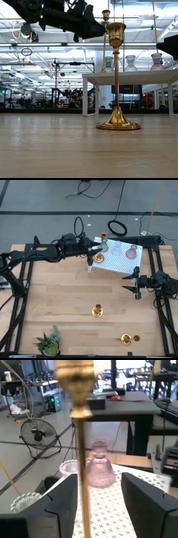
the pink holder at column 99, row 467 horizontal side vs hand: Right.
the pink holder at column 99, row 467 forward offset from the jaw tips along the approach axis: 0.199 m.
